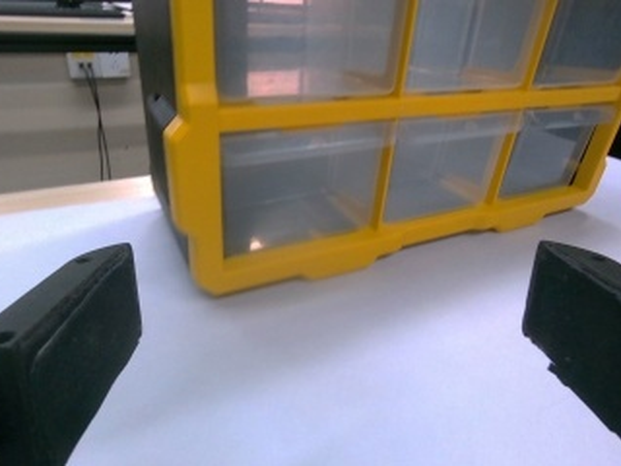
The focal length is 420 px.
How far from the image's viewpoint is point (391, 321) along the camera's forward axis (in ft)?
0.851

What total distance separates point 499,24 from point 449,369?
0.226 meters

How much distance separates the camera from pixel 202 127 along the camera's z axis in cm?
20.7

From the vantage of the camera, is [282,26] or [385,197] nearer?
[282,26]

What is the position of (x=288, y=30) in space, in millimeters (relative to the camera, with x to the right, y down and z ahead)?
(-12, -106, 218)

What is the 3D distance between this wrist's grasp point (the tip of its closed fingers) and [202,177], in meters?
0.128

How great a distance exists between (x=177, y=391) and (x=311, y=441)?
68 millimetres

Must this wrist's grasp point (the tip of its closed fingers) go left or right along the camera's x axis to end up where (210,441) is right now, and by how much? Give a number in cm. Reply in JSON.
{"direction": "left", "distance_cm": 4.8}

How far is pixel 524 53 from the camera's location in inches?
12.15

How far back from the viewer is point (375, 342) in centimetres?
24.2

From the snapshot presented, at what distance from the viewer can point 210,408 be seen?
19.3 cm

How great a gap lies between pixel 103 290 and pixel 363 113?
211mm

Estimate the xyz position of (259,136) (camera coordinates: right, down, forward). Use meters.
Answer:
(-0.028, -0.053, 0.230)

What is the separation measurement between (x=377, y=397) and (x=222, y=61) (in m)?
0.184

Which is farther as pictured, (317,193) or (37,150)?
(37,150)

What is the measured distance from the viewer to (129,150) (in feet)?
4.306

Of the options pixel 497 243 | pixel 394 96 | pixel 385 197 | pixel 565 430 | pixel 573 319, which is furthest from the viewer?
pixel 497 243

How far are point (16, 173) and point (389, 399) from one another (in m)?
1.370

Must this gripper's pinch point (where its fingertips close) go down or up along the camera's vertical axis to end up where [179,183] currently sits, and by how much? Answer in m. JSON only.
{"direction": "up", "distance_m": 0.032}

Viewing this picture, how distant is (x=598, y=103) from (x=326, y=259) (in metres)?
0.282

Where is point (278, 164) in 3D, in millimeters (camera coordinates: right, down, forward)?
(-20, -42, 257)

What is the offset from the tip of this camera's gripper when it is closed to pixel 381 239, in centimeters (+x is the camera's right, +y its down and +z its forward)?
(4.6, -0.2, 19.4)

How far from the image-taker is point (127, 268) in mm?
88

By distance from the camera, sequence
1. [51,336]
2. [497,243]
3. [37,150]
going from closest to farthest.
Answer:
[51,336] → [497,243] → [37,150]

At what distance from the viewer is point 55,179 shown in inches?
49.27

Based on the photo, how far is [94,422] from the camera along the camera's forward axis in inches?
7.07
